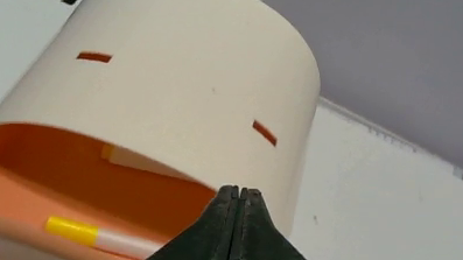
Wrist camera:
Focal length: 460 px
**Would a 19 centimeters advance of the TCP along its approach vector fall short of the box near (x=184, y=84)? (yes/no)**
no

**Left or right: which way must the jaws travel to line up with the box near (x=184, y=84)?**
left

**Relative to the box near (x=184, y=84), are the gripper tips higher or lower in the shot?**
lower

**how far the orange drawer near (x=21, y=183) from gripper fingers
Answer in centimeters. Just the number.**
19.9

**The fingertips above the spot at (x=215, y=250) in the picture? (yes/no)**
yes

